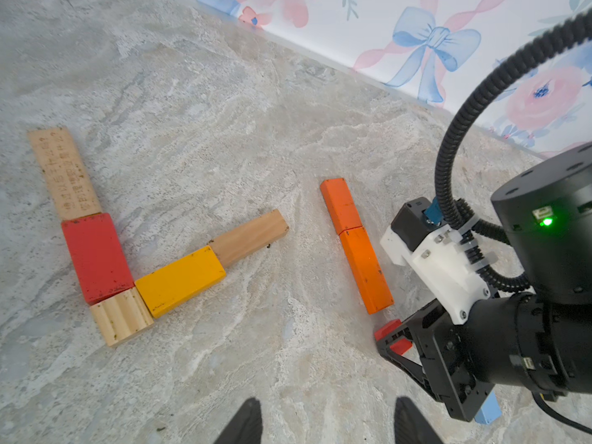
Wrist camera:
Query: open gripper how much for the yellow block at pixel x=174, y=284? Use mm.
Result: roughly 31 millimeters
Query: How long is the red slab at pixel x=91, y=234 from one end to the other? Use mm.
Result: Best guess, 60 millimeters.
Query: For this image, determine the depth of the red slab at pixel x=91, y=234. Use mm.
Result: The red slab at pixel x=91, y=234 sits about 207 millimeters away.
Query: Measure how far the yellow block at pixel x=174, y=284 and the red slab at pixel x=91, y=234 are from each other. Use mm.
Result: It's about 67 millimeters.
